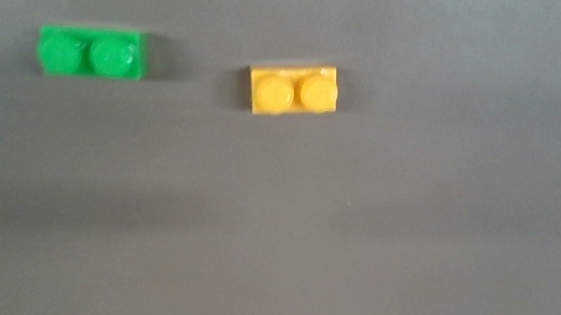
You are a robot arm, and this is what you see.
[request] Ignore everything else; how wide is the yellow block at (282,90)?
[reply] That'd be about 0.031 metres.
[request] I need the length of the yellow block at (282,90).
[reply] 0.059 metres, roughly.
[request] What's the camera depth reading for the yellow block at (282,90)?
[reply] I'd say 0.336 metres.
